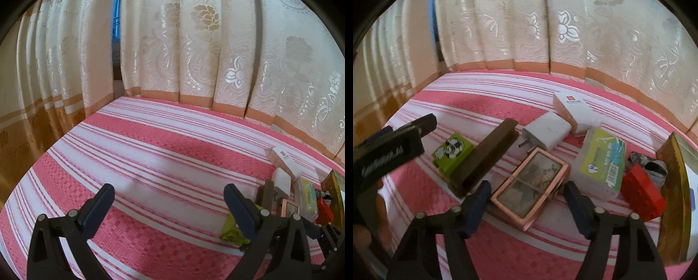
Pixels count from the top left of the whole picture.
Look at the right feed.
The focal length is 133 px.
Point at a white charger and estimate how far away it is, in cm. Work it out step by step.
Location: (547, 133)
Endpoints: (532, 121), (554, 147)
Size in the image = √((554 - 532)² + (147 - 121)²) = 34 px
Physical size ≈ 3.8 cm
Distance = focal length · physical size / size in the image = 133 · 3.8 / 34 = 14.9 cm
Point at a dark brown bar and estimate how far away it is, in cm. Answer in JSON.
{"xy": [487, 157], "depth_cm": 11.9}
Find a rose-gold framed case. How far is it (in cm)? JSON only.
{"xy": [531, 184], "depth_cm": 10.6}
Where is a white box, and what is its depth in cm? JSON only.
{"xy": [575, 110], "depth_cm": 16.1}
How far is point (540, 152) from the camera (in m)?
0.126
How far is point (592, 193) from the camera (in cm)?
11.5
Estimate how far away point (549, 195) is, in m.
0.101
